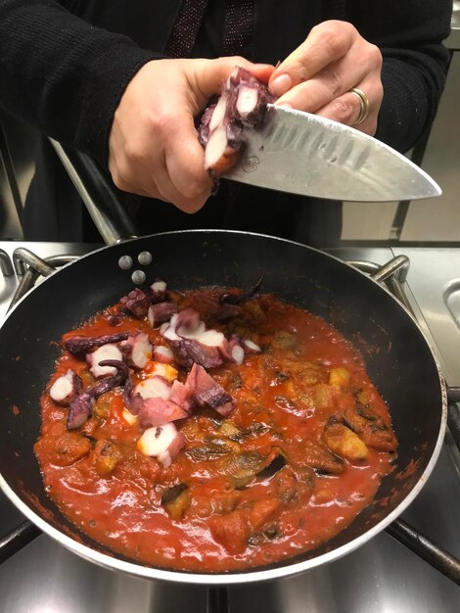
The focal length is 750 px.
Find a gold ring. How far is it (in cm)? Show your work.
Pixel: (362, 103)
Edges: (359, 89), (363, 120)
Size in the image = √((363 - 359)² + (120 - 89)²) = 31 px
True size ≈ 2.3 cm
Distance from the camera = focal length × true size / size in the image = 750 × 2.3 / 31 = 55.6 cm
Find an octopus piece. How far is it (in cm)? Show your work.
Pixel: (232, 119)
Edges: (208, 170), (253, 76)
Size in the image = √((253 - 208)² + (170 - 76)²) = 104 px
True size ≈ 7.0 cm
Distance from the camera = focal length × true size / size in the image = 750 × 7.0 / 104 = 50.5 cm
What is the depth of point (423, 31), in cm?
67.3
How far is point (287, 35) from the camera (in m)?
0.66
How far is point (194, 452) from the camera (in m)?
0.57
